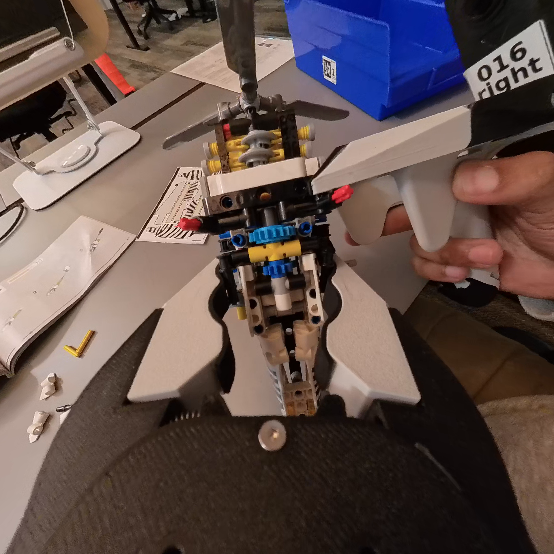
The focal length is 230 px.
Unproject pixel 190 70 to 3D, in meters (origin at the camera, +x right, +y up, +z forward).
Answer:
(-0.209, 0.499, 0.561)

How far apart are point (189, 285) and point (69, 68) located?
442 millimetres

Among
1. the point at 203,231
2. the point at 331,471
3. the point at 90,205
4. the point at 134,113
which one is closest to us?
the point at 331,471

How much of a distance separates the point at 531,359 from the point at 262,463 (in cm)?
34.8

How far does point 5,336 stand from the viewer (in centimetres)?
25.1

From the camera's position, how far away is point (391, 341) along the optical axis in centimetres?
7.7

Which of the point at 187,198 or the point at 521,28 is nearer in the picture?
the point at 521,28

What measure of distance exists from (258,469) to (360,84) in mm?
434

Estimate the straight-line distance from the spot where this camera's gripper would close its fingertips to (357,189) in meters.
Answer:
0.069

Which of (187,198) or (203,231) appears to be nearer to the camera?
(203,231)

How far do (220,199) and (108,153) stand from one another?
1.570 ft

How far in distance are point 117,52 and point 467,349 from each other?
509.4 centimetres

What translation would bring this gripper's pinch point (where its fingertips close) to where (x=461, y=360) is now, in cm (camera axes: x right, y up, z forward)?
(20.5, -10.7, 10.6)

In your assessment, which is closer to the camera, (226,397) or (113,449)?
(113,449)

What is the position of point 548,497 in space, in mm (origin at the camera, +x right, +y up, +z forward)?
(152, -124, 130)

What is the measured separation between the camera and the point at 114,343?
238mm

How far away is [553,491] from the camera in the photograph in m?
0.130

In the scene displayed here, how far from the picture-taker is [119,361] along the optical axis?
0.229 feet

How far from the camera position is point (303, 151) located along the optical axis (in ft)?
0.407

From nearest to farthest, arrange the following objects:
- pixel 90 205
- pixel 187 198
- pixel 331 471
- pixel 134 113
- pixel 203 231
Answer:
pixel 331 471 → pixel 203 231 → pixel 187 198 → pixel 90 205 → pixel 134 113

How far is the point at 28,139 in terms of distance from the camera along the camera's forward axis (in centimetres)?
239.6

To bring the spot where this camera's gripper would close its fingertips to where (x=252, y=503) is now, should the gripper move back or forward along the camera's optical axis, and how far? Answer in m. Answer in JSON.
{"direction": "back", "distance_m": 0.112}

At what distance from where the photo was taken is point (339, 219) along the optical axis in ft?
0.865

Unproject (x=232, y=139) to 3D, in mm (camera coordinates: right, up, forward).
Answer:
(-23, 70, 118)

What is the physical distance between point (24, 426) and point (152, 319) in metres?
0.256

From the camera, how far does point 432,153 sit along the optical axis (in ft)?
0.300

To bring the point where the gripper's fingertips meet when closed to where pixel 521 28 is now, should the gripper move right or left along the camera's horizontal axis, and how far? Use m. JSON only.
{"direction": "right", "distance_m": 0.132}
